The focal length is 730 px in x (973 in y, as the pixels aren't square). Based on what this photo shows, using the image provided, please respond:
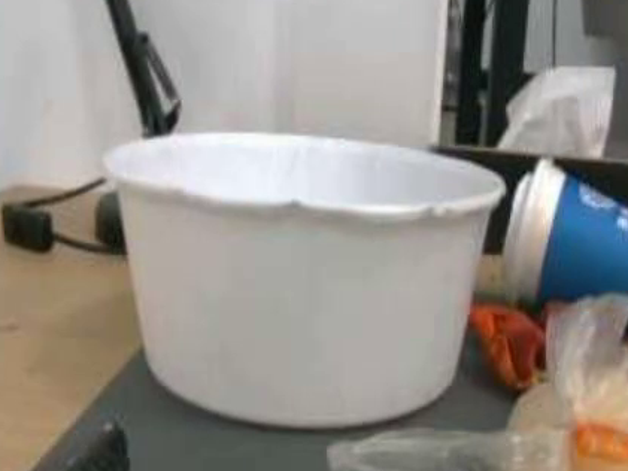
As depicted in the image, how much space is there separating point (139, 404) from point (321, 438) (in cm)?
10.1

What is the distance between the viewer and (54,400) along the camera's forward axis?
0.397 meters

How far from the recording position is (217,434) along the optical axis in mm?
367

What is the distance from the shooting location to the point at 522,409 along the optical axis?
0.955 feet

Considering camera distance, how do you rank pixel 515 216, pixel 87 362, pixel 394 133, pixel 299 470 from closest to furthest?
pixel 299 470
pixel 87 362
pixel 515 216
pixel 394 133

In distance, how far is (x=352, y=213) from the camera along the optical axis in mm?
332

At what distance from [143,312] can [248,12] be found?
0.480 metres

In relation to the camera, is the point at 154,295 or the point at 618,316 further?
the point at 154,295

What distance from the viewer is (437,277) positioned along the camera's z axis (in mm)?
371

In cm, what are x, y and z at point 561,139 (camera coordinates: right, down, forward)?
(25.6, -7.3, 74.7)

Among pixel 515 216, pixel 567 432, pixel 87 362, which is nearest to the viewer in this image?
pixel 567 432

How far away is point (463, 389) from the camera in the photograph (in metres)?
0.428

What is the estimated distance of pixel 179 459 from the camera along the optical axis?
34.2 centimetres

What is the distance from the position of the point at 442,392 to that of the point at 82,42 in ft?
1.970

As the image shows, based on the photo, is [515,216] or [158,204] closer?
[158,204]

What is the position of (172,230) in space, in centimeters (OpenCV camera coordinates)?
(-6.8, -0.1, 36.1)

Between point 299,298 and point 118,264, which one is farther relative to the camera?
point 118,264

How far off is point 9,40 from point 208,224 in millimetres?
619

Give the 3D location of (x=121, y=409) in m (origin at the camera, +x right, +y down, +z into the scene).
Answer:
(-0.101, 0.070, 0.386)

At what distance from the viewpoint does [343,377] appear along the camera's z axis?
36.3cm

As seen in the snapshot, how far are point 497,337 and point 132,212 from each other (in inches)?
8.51

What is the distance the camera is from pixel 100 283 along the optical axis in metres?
0.572

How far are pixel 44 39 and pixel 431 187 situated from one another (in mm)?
545
